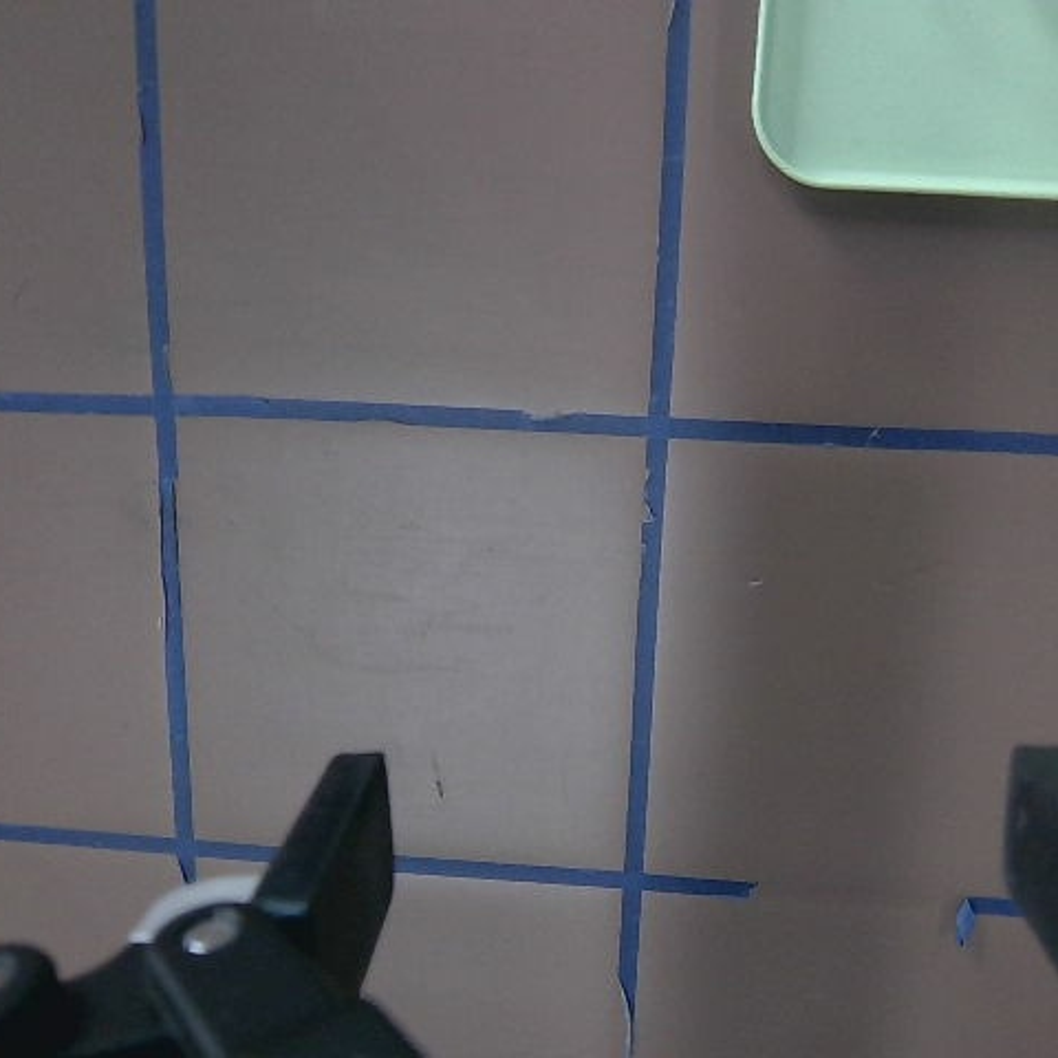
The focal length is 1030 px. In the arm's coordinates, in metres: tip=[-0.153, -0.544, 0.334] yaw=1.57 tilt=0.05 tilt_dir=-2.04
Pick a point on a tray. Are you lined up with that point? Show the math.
Tray: at (948, 98)
Spot straight below the gripper: (697, 478)
Offset right in the picture ≈ 0.109 m
Offset up in the picture ≈ 0.165 m
Picture right, in the arm's axes = (cos(yaw), sin(yaw)) = (cos(1.57), sin(1.57)) = (0.001, 1.000)
Picture up, in the arm's axes = (-sin(yaw), cos(yaw)) = (-1.000, 0.001)
Move = offset right × picture right + offset up × picture up = 0.109 × (0.001, 1.000) + 0.165 × (-1.000, 0.001) = (-0.165, 0.109) m
Goal = tip + move = (-0.153, -0.544) + (-0.165, 0.109) = (-0.318, -0.435) m
Length of the move = √((-0.165)² + 0.109²) = 0.198 m
Lined up (within 0.02 m)? 0.198 ≥ 0.02, so no
